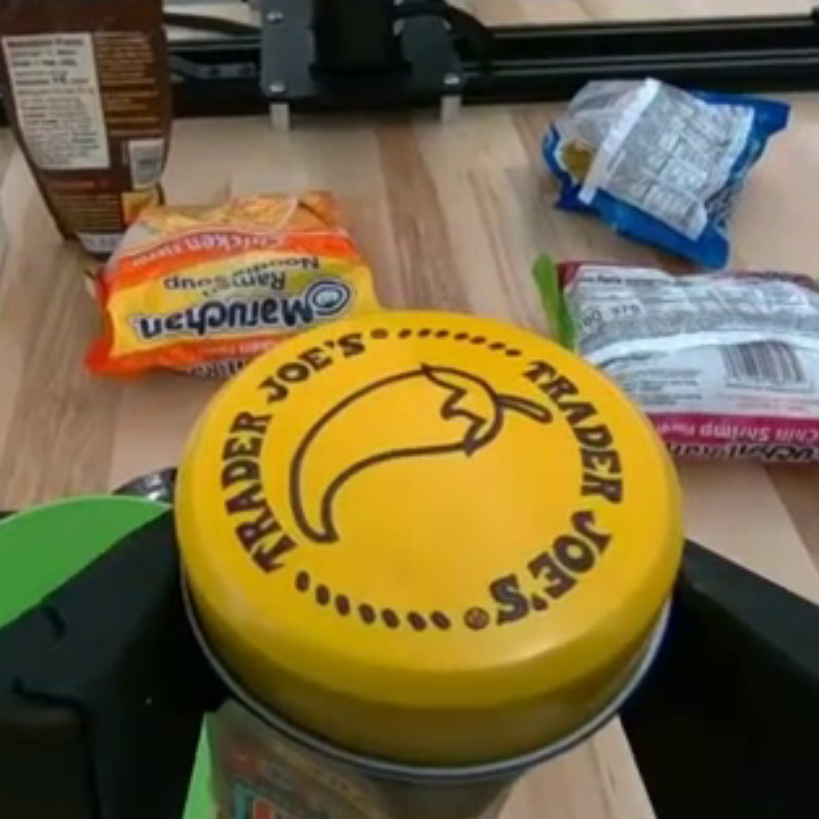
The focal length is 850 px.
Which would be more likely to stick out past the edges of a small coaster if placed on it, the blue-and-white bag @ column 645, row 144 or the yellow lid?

The blue-and-white bag

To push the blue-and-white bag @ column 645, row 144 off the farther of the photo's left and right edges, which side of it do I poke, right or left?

Right

